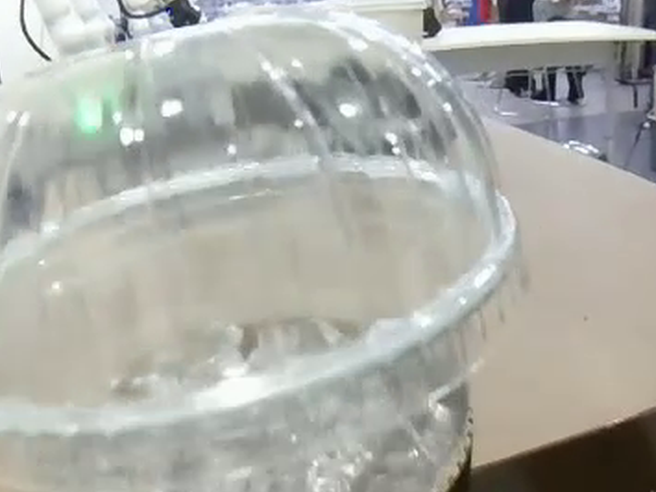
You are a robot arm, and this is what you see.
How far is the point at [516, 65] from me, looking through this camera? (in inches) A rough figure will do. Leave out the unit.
82
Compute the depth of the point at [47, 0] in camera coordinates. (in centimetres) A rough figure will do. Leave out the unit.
221
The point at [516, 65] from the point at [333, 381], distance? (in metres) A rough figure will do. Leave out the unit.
2.20
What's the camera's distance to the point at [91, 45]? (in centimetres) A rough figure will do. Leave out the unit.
246
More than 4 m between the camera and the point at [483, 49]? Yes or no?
No.
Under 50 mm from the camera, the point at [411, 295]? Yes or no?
No.
